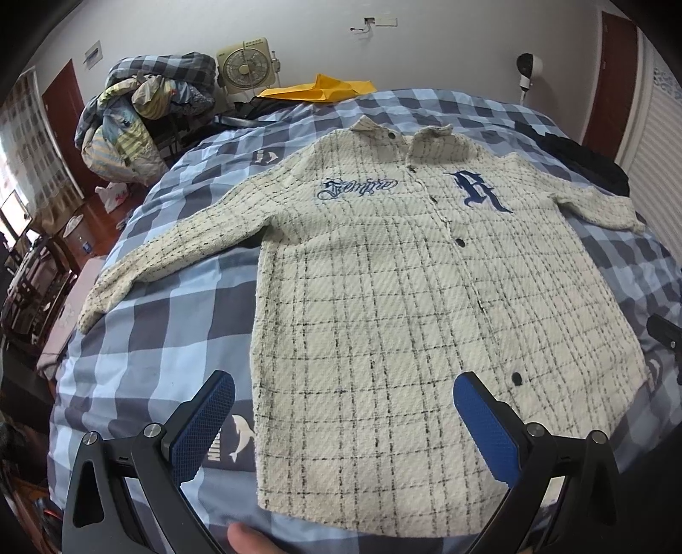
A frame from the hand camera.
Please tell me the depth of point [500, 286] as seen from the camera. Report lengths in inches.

It's about 11 in away.

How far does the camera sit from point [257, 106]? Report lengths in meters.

The camera is 0.69 m from point [257, 106].

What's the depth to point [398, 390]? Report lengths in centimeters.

Approximately 22 cm.

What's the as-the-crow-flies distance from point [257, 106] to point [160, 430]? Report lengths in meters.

That's roughly 0.97 m.

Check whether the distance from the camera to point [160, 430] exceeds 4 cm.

yes

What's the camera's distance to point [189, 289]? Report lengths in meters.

About 0.31 m from the camera.

